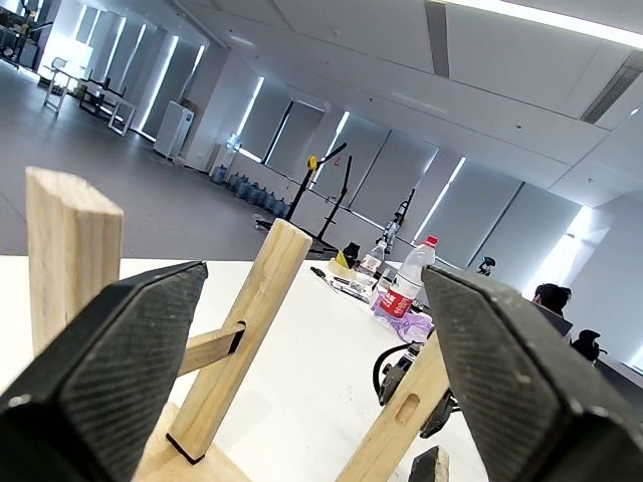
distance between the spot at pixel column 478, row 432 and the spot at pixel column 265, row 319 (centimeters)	19.2
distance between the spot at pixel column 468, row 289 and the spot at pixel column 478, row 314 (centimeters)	0.7
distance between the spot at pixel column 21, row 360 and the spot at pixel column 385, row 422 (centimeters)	34.2
